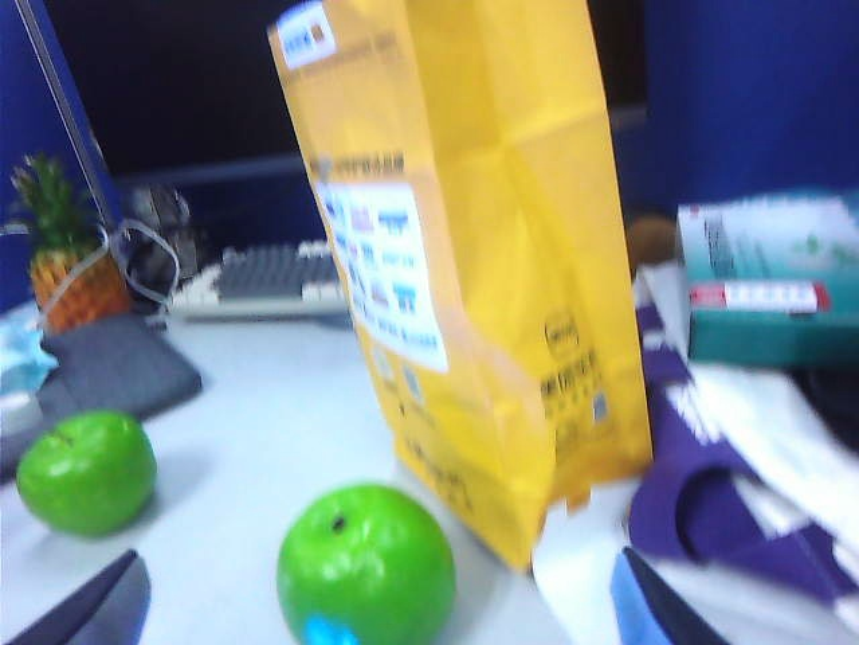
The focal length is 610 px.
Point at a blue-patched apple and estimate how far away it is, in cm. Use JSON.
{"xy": [365, 566], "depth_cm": 25.7}
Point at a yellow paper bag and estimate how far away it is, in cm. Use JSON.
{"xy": [470, 257], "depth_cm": 25.6}
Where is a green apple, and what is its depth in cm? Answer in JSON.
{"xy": [85, 470], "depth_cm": 38.1}
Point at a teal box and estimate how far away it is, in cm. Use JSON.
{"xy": [772, 276], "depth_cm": 36.0}
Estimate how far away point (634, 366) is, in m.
0.310
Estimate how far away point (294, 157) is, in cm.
65.4
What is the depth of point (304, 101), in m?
0.298
